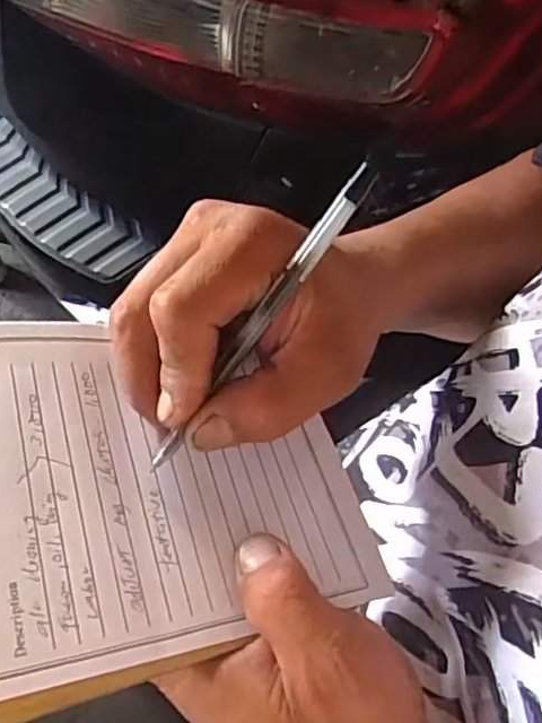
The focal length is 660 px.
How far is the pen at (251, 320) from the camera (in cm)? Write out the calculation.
Opposite edges: (374, 165), (152, 462)
True span across the view ≈ 13.1 cm
Span in pixels = √((374 − 152)² + (462 − 165)²) = 371 px
Distance from the camera = focal length × true span / span in pixels = 660 × 13.1 / 371 = 23.3 cm
